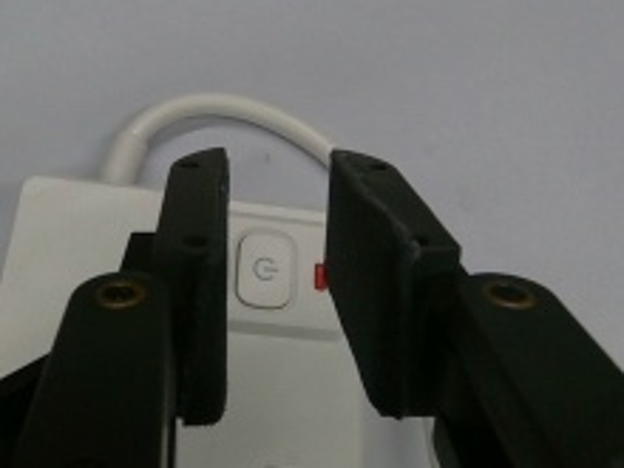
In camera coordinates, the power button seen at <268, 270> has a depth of 15.0 centimeters.
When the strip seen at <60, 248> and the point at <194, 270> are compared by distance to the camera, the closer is the point at <194, 270>.
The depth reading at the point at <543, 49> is 24.0 centimeters.
